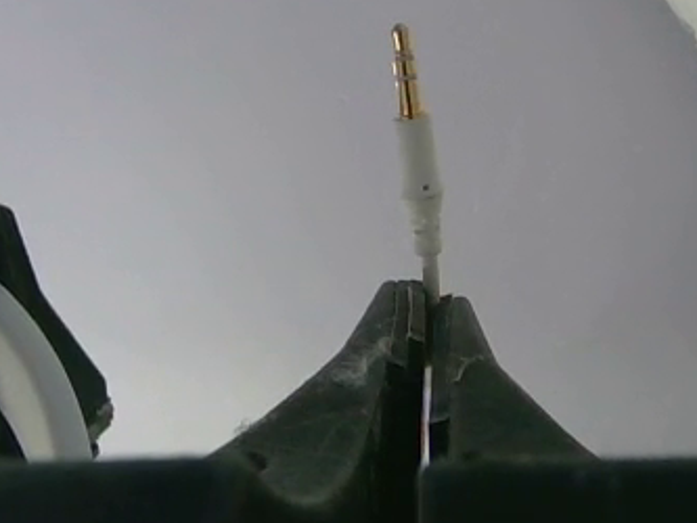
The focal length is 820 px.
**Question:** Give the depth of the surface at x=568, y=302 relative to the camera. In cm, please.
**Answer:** 66.9 cm

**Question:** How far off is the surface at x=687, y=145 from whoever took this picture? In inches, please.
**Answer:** 24.0 in

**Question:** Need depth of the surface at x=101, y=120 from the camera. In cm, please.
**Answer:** 74.4 cm

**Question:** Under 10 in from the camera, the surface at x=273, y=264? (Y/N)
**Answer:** N

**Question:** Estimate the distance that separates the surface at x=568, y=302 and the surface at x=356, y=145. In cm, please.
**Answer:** 21.9 cm

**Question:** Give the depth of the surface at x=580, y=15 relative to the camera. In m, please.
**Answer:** 0.608 m

